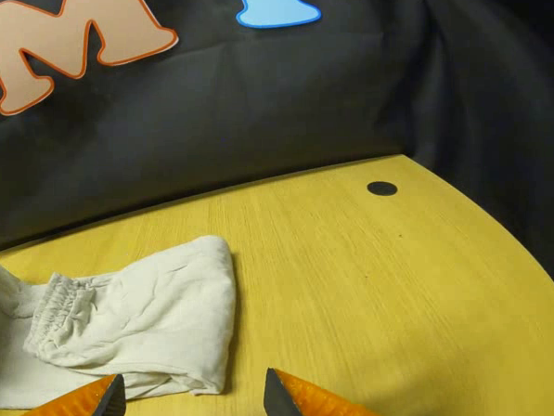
> If I drew a straight line from the spot at pixel (148, 141) to the spot at pixel (291, 117), how long would it be (centimeters)?
27.3cm
> How far from the camera would you say the spot at pixel (153, 111) is (centimeters)?
47.8cm
> For the spot at pixel (294, 87) and the spot at pixel (361, 398), which is farther from the camera?
the spot at pixel (294, 87)
> depth of the spot at pixel (148, 141)
(Unit: centimeters)
50.3cm
> Depth ordering question: the spot at pixel (291, 117) in front of the spot at pixel (362, 255) relative to the camera? Return a boolean.
false
> Looking at this photo, what's the depth of the spot at pixel (87, 274) (centimeters)?
42.4cm
> How far would I have to move to get from the spot at pixel (362, 255) to the spot at pixel (294, 87) in a straight line (centimeters)?
35.8cm
